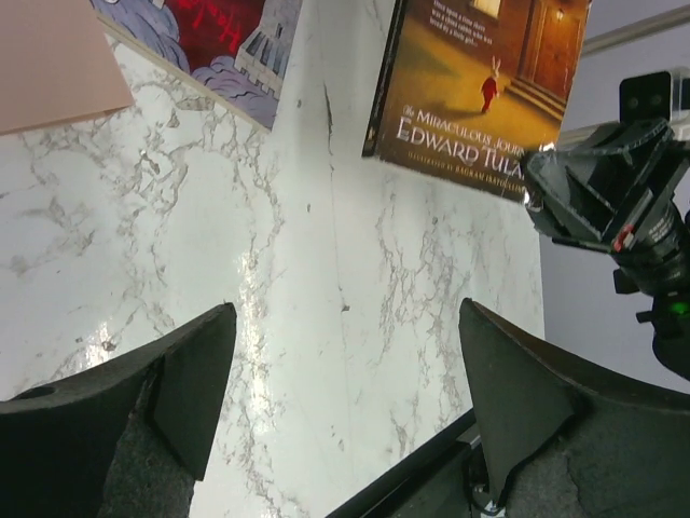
Operator: Bucketing x into two bins where bin 0 is the left half, which does the marble @ (154,213) fall in, column 1 or column 0?
Robot: column 0
Operator: If the marble @ (154,213) were moved halfway toward the Kate DiCamillo book @ (475,80), would it then be right of the Kate DiCamillo book @ (475,80) in the camera's view?
Robot: no
